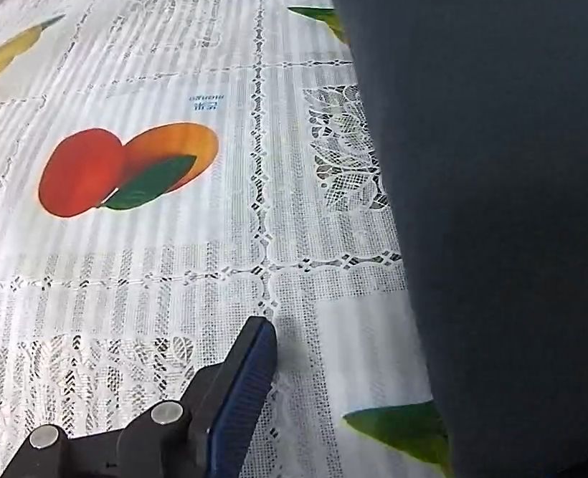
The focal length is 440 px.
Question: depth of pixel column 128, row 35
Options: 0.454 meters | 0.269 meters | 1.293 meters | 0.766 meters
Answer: 0.269 meters

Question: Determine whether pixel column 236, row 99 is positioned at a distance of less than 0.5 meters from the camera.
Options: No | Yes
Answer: Yes

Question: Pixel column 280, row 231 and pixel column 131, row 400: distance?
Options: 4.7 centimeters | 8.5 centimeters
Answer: 8.5 centimeters

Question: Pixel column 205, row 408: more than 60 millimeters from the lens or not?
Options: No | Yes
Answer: Yes

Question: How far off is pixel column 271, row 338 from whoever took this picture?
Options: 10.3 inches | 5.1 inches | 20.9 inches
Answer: 5.1 inches

